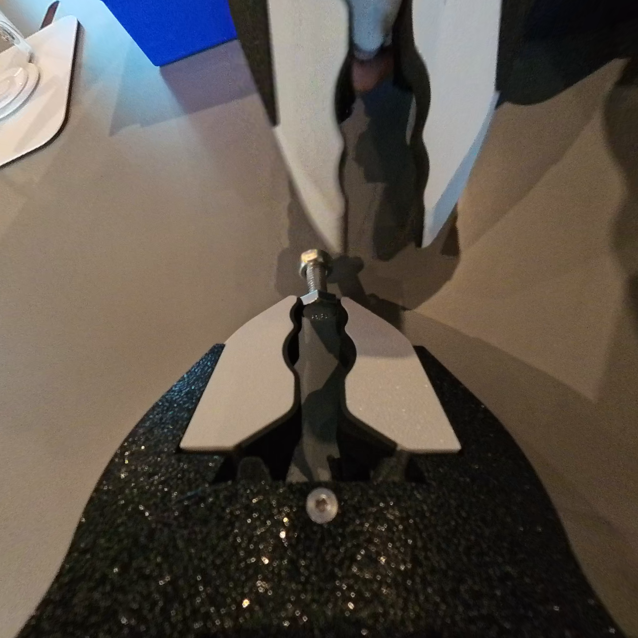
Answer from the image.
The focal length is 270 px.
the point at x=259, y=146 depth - 20.1 centimeters
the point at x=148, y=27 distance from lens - 23.1 centimeters
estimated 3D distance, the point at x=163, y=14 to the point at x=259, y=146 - 15.2 centimeters
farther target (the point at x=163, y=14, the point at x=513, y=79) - the point at x=163, y=14
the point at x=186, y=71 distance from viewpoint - 25.0 centimeters
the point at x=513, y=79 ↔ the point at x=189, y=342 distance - 25.8 centimeters
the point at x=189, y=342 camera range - 16.7 centimeters
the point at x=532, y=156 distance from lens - 14.9 centimeters
